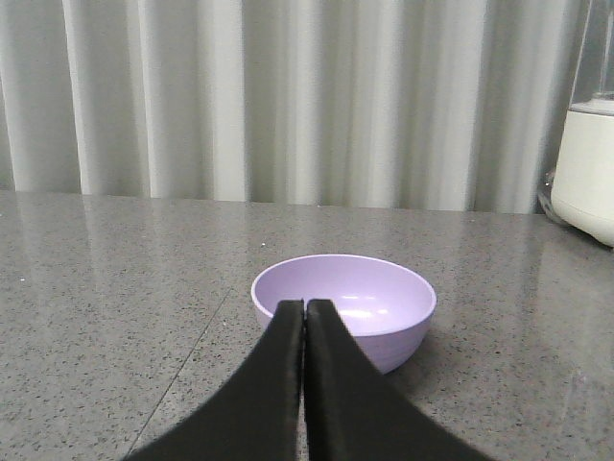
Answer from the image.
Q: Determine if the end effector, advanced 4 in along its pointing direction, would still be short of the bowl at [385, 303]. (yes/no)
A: yes
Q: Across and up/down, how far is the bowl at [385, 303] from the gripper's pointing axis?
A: It's 6.6 cm to the right and 13.4 cm down in the gripper's frame.
